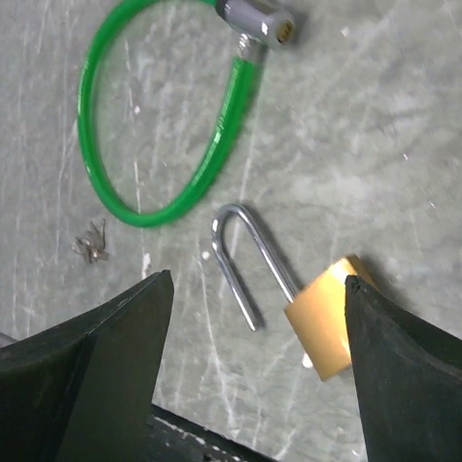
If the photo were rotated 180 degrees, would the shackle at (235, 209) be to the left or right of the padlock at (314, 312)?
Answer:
Right.
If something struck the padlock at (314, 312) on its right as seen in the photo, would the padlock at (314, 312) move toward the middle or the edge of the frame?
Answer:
The middle.
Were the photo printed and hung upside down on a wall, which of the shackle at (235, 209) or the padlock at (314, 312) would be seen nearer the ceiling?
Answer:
The padlock.
